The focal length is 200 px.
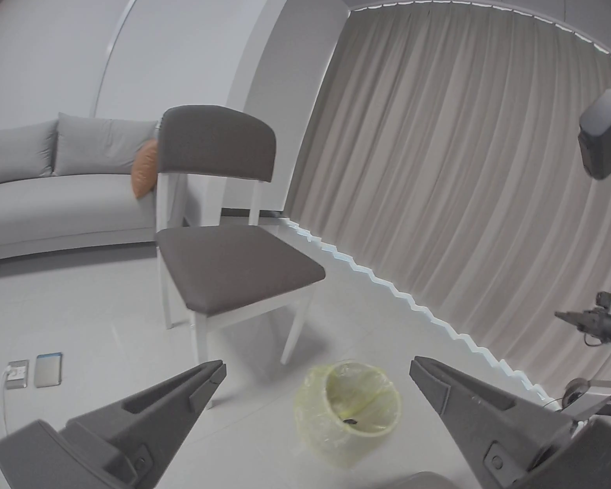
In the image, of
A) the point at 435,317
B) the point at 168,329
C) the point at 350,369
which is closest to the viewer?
the point at 350,369

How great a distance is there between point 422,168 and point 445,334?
1.248 m

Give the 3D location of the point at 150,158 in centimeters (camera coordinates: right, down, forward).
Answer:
(-73.1, -42.0, 79.2)

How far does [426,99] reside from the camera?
131.2 cm

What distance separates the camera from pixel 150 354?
551mm

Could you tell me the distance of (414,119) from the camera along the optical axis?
4.540ft

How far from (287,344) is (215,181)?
1008 millimetres

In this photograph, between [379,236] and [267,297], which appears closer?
[267,297]

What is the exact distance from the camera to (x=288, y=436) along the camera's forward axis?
17.82 inches

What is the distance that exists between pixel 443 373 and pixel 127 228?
1.259m

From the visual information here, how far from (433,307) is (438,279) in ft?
0.740

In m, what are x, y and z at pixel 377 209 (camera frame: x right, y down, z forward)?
(0.618, -0.313, 1.702)

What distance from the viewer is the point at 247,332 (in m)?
0.808

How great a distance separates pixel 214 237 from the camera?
1.796ft

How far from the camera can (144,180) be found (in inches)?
31.93

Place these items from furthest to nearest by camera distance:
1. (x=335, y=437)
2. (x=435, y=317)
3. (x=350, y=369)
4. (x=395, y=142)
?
1. (x=395, y=142)
2. (x=435, y=317)
3. (x=350, y=369)
4. (x=335, y=437)

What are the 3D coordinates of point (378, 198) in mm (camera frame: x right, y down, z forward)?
(631, -403, 1695)

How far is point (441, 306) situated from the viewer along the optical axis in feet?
4.267

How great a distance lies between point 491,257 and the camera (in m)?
1.061

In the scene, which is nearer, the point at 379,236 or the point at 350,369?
the point at 350,369

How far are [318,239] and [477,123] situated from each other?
178.1 centimetres

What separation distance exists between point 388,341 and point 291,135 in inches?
85.62

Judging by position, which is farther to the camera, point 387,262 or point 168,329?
point 387,262
